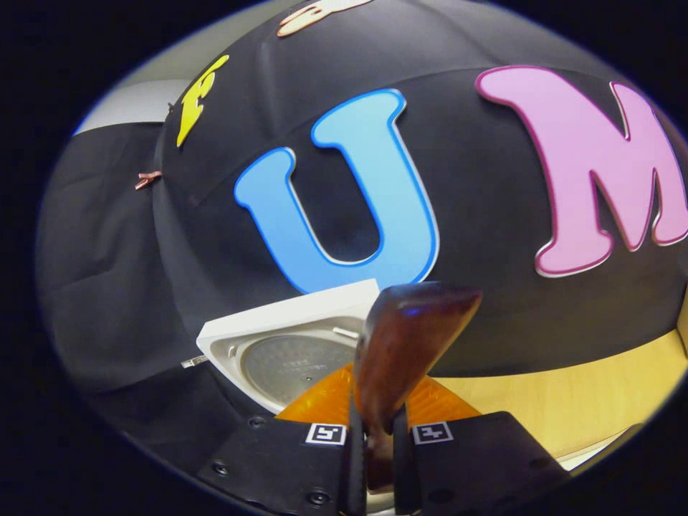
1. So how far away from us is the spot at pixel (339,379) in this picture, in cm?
11 cm.
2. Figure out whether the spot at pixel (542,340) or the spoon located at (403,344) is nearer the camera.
The spoon located at (403,344).
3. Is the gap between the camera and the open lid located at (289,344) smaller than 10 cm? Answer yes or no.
No.
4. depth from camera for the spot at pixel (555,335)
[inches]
9 in.
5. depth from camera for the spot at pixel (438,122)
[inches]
7 in.
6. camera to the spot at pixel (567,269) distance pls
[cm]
18 cm.
